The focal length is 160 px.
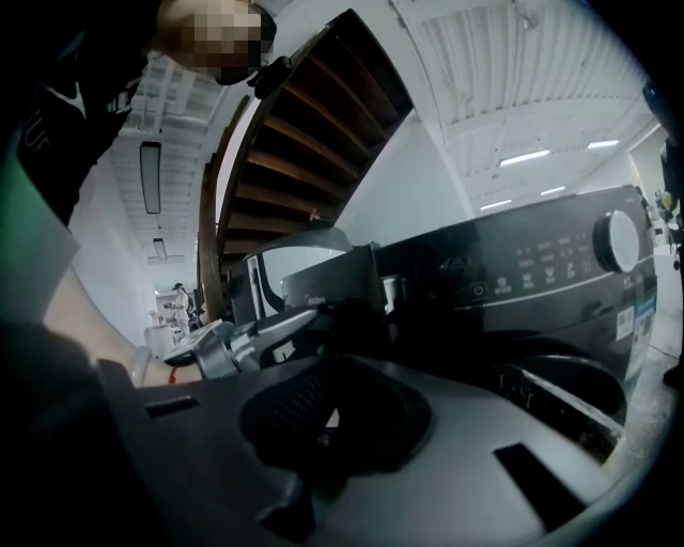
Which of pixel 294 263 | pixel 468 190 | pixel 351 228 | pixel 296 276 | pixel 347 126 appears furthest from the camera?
pixel 468 190

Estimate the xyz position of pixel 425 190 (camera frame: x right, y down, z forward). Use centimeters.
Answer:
(85.9, -87.8, 143.3)

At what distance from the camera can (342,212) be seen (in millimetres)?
1942

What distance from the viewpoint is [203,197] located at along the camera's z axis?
3.955ft

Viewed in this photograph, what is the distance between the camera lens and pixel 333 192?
1.662 m

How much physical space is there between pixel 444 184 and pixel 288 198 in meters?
1.553

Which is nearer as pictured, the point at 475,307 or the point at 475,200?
the point at 475,307

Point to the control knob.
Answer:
(619, 241)

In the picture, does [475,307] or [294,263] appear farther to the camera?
[294,263]

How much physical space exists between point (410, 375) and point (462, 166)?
13.730 ft

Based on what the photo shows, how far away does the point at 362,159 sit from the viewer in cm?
158.7

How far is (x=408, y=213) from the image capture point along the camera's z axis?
1558 millimetres

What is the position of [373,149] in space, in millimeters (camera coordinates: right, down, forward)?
(362, -1470, 1562)

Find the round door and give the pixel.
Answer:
(566,395)

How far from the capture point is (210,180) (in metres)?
1.211

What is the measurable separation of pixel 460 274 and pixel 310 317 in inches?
7.10

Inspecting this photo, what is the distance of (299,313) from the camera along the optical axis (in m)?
0.190

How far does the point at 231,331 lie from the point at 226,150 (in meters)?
1.649

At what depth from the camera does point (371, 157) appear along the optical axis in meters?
1.584
